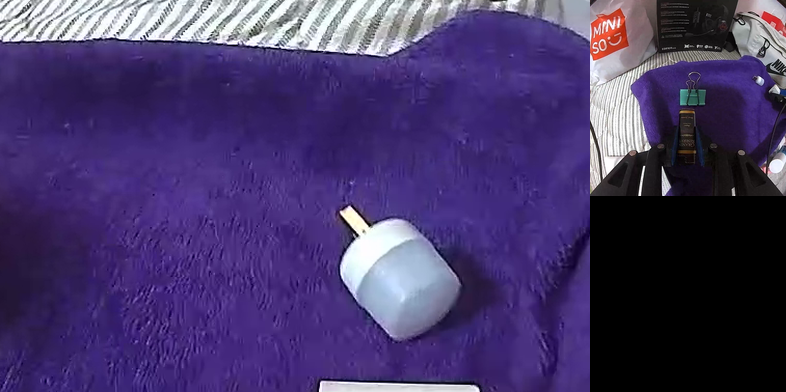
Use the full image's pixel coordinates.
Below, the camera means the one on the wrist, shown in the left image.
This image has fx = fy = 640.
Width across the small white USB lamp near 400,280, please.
Close to 2.2 centimetres.
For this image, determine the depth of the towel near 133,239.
18.5 centimetres, roughly.
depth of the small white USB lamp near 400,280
The camera is 14.8 centimetres from the small white USB lamp near 400,280.
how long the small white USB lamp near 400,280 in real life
close to 3.9 centimetres
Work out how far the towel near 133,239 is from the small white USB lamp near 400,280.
Approximately 8.6 centimetres.
